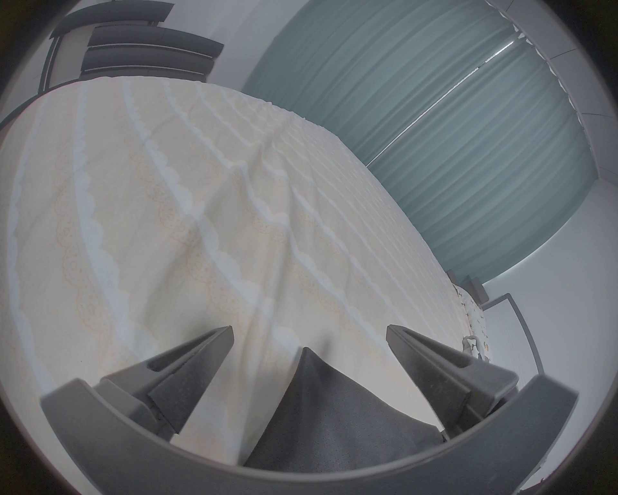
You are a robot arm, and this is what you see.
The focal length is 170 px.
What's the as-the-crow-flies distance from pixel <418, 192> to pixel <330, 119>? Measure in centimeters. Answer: Roughly 100.4 centimetres.
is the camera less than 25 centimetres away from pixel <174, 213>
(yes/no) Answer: Yes.
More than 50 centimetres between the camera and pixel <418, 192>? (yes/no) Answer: Yes.
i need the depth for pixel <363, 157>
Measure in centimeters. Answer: Roughly 130.0 centimetres.
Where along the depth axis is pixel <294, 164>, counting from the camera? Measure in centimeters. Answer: Roughly 28.7 centimetres.
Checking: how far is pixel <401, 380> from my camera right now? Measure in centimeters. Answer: Roughly 16.7 centimetres.
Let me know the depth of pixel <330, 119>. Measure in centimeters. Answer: Roughly 124.5 centimetres.
